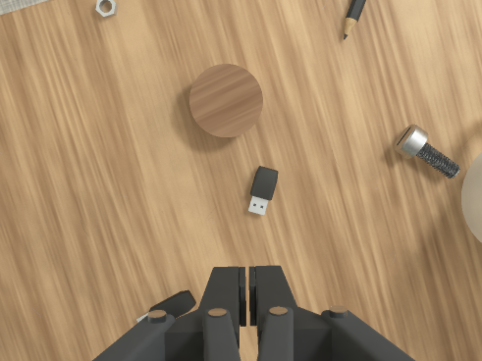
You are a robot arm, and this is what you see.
Euclidean distance to the bolt from fingertips = 0.207 m
lateral and vertical gripper move to the plug at [174, 305] = 0.052 m to the left, then 0.083 m down
the nut sideways distance from gripper = 0.100 m to the left
gripper advance to level with the cylinder = 0.160 m
point [395, 180] left-right relation to gripper = right
jaws-to-plug at [262, 189] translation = 0.012 m to the right, then 0.004 m up, then 0.175 m forward
